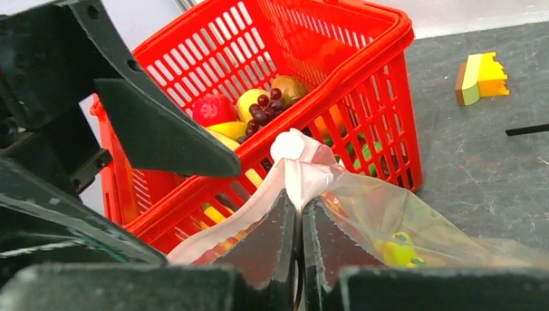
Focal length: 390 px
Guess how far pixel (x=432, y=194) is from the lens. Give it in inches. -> Around 19.0 in.
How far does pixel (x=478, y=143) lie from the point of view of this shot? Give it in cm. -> Roughly 49.8 cm from the viewpoint.
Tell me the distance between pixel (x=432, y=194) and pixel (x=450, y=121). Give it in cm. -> Roughly 13.2 cm in a straight line.
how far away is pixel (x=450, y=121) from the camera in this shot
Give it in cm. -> I'd say 54.9 cm.
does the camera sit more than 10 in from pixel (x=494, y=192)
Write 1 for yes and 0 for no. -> 1
